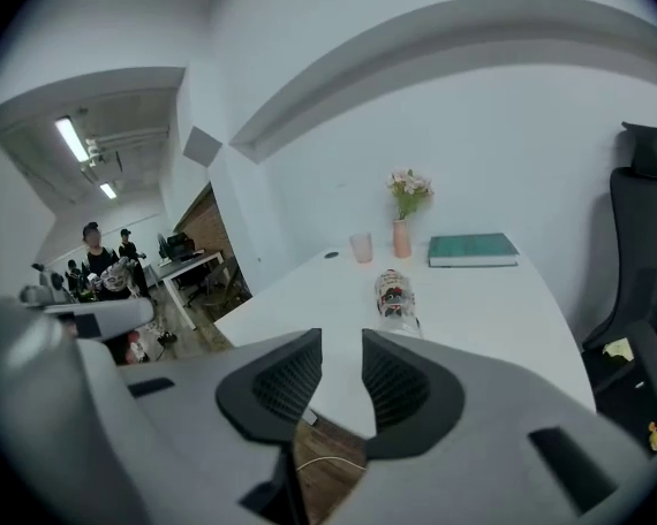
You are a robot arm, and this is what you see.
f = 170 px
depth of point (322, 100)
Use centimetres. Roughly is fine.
About 56cm.

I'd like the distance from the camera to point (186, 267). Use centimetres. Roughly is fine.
About 174cm.

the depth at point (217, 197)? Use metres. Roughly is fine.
About 1.12m.

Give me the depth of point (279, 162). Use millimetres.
About 862mm.

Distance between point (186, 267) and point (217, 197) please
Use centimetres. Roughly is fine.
About 118cm.

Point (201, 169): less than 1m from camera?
No.

